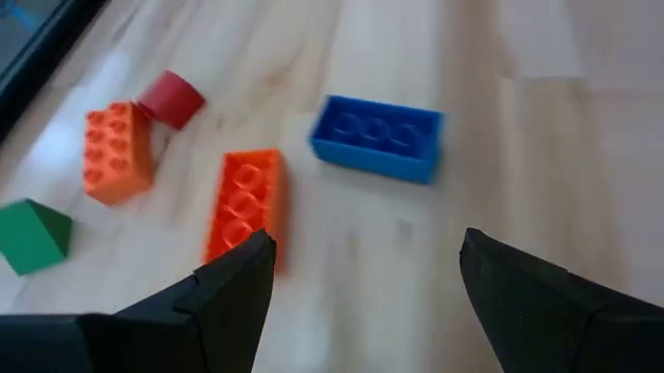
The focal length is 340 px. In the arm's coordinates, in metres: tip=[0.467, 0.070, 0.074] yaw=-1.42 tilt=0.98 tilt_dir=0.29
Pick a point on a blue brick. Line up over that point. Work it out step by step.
Blue brick: at (376, 137)
Where the gripper would land: (381, 300)
Offset right in the picture ≈ 0.005 m
Offset up in the picture ≈ 0.075 m
Picture right, in the arm's axes = (cos(yaw), sin(yaw)) = (cos(-1.42), sin(-1.42)) = (0.150, -0.989)
Picture up, in the arm's axes = (-sin(yaw), cos(yaw)) = (0.989, 0.150)
Move = offset right × picture right + offset up × picture up = 0.005 × (0.150, -0.989) + 0.075 × (0.989, 0.150) = (0.075, 0.006) m
Goal = tip + move = (0.467, 0.070) + (0.075, 0.006) = (0.542, 0.076) m
Length of the move = √(0.075² + 0.006²) = 0.075 m
Lined up already (within 0.02 m)? 0.075 ≥ 0.02, so no
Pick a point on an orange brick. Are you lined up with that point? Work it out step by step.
Orange brick: at (241, 203)
Where the gripper would land: (381, 300)
Offset right in the picture ≈ -0.064 m
Offset up in the picture ≈ 0.044 m
Picture right, in the arm's axes = (cos(yaw), sin(yaw)) = (cos(-1.42), sin(-1.42)) = (0.150, -0.989)
Picture up, in the arm's axes = (-sin(yaw), cos(yaw)) = (0.989, 0.150)
Move = offset right × picture right + offset up × picture up = -0.064 × (0.150, -0.989) + 0.044 × (0.989, 0.150) = (0.034, 0.070) m
Goal = tip + move = (0.467, 0.070) + (0.034, 0.070) = (0.501, 0.140) m
Length of the move = √(0.034² + 0.070²) = 0.078 m
Lined up (within 0.02 m)? 0.078 ≥ 0.02, so no
